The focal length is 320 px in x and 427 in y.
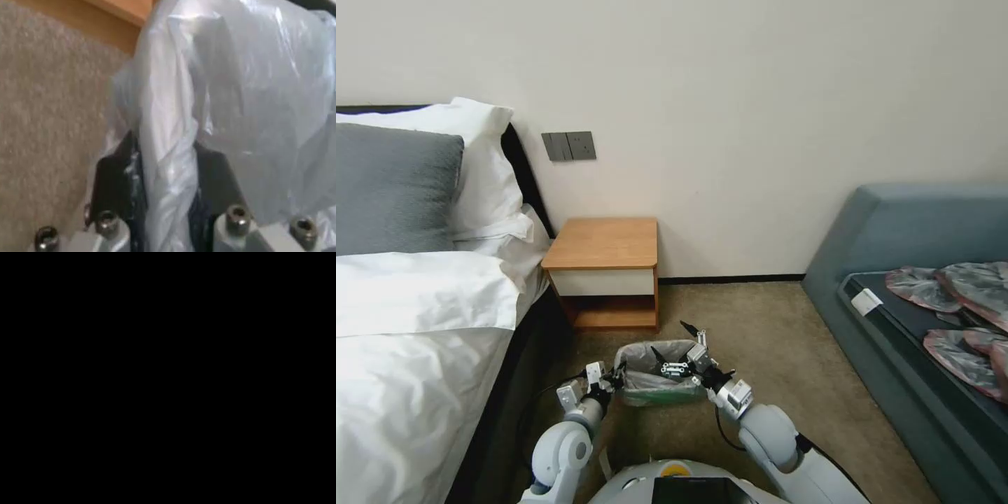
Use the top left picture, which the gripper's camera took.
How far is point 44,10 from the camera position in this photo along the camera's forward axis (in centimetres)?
42.6

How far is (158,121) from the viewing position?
12.1cm

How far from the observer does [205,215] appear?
101mm

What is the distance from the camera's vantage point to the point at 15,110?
363mm

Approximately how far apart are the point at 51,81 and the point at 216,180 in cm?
34.3

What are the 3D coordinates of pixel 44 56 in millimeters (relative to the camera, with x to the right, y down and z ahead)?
(-167, -71, 411)

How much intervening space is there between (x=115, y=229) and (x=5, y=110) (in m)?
0.320

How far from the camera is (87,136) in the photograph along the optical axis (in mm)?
407

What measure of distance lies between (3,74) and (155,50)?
307 mm

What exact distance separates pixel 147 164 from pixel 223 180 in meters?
0.028

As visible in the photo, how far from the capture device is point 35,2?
0.417 m

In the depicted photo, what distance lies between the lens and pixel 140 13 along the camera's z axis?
440 mm

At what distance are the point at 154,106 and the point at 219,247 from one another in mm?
49

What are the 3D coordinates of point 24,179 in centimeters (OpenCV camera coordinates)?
(-16.3, 4.6, 34.3)

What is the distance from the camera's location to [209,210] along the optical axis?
101mm

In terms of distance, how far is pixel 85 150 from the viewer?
1.305 ft

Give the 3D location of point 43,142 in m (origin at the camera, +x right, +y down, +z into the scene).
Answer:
(-0.151, 0.015, 0.371)
